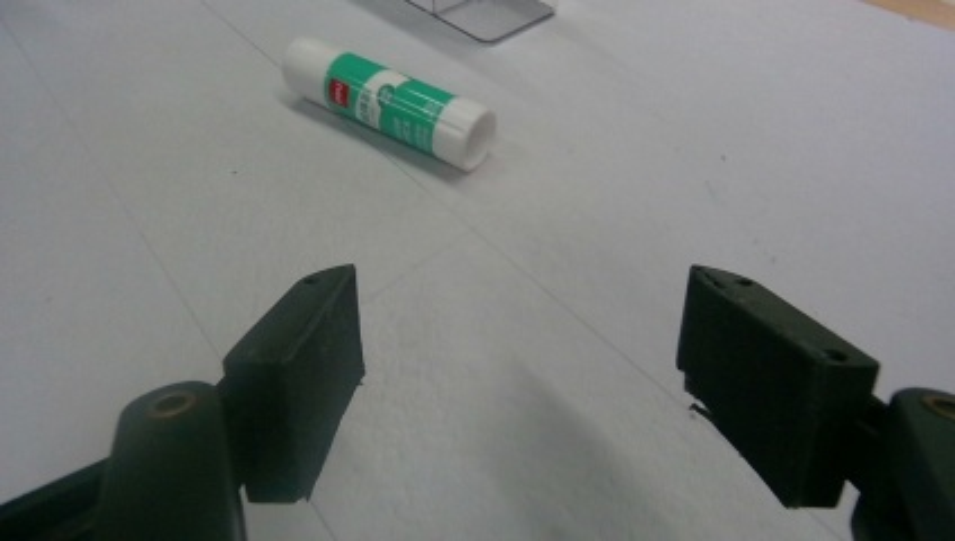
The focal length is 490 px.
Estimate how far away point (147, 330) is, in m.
0.155
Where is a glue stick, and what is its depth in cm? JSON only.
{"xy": [433, 118], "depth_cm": 18.5}
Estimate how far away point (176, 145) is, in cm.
20.8
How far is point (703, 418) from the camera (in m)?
0.140
